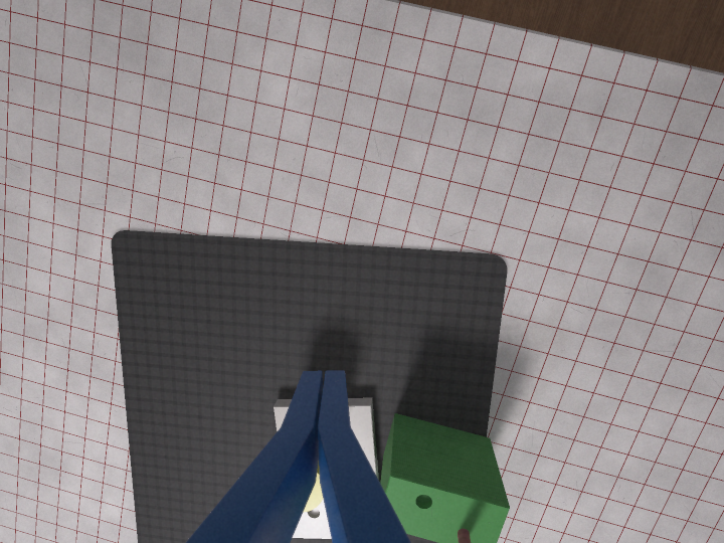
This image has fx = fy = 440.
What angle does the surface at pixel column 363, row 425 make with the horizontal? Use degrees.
around 0°

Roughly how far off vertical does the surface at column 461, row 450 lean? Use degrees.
around 0°

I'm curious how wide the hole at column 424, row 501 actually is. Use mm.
around 9 mm

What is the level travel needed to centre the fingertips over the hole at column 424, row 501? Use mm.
around 121 mm

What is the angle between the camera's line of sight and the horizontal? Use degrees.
around 75°

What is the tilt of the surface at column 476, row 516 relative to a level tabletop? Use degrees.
around 0°

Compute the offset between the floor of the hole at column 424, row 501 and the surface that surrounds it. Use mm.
around 5 mm

